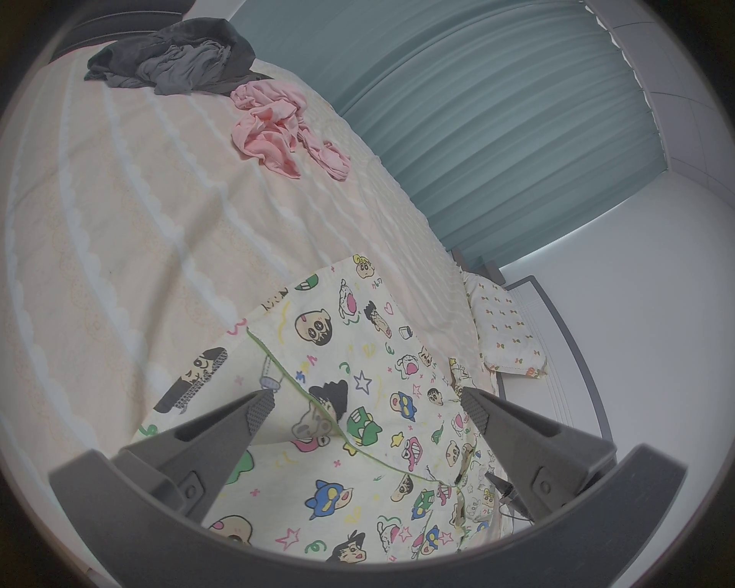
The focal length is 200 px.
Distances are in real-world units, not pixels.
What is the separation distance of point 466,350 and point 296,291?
1.956ft

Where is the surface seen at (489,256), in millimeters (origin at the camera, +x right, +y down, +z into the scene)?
(1039, -320, 1502)

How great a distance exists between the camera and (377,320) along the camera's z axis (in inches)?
11.54

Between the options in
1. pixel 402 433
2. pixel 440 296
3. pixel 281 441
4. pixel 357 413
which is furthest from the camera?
pixel 440 296

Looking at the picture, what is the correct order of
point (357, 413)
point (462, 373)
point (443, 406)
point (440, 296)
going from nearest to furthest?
point (357, 413)
point (443, 406)
point (462, 373)
point (440, 296)

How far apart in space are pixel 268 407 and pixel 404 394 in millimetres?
221

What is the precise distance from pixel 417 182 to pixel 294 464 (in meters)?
1.51

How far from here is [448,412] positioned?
1.051 ft

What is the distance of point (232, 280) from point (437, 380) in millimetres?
362

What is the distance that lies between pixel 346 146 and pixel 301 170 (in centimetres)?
43.3

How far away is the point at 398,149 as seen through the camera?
3.741ft

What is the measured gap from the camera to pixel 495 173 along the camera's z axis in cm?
106.7

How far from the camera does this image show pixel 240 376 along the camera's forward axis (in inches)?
5.21

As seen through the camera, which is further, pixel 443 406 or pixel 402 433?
pixel 443 406

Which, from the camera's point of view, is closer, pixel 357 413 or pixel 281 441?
pixel 281 441

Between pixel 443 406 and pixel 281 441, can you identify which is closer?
pixel 281 441

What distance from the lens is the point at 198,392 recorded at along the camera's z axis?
106mm

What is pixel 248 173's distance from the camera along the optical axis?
223mm

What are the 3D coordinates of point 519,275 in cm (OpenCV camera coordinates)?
(115.0, -14.3, 126.1)

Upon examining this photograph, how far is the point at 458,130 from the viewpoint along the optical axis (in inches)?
38.20

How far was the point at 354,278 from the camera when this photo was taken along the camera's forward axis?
29.7 cm

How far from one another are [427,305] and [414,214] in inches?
24.17

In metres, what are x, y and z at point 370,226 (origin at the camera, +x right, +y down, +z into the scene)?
(0.009, -0.148, 0.425)
